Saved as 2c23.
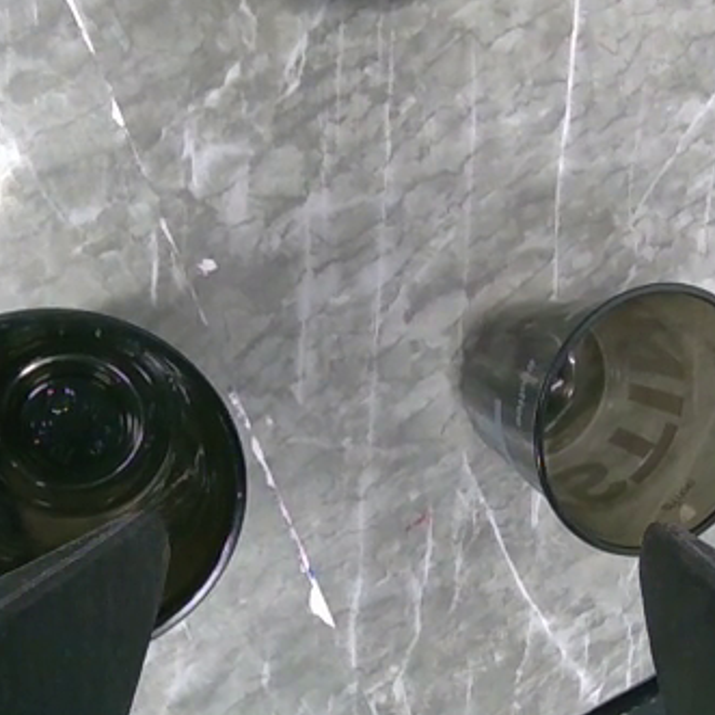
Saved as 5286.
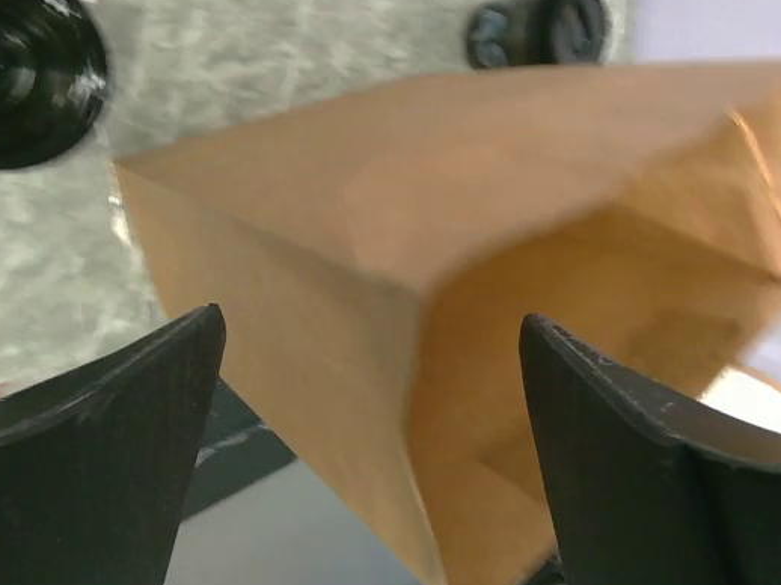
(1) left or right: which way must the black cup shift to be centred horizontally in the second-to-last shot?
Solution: right
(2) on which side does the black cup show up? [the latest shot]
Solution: left
